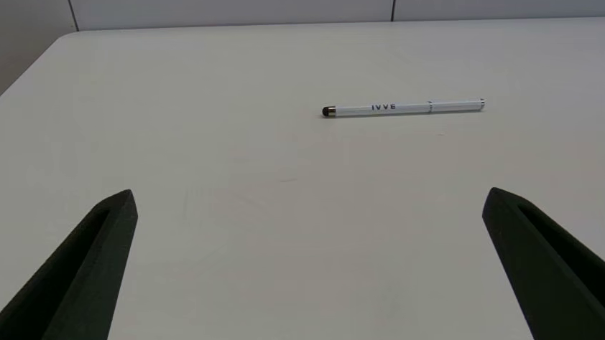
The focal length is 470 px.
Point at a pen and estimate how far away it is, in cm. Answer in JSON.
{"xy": [458, 106], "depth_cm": 40.5}
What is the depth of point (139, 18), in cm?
58.2
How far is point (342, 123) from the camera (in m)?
0.40
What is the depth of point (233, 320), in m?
0.24
